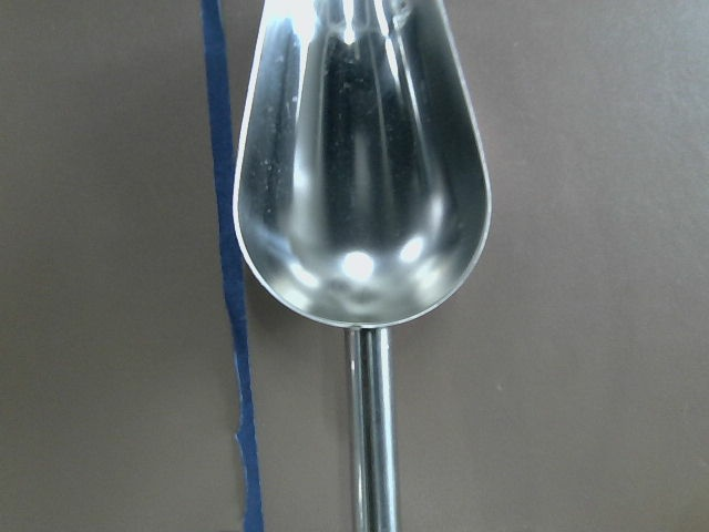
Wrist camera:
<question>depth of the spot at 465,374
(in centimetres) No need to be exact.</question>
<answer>Approximately 25 cm</answer>
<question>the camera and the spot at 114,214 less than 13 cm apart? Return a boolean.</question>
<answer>False</answer>
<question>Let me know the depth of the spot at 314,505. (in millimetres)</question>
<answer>Approximately 248 mm</answer>
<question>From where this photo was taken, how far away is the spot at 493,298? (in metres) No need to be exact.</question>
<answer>Approximately 0.24 m</answer>
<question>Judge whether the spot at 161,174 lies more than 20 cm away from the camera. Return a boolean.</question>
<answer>True</answer>
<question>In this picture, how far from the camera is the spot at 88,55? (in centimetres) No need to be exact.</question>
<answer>Approximately 23 cm</answer>
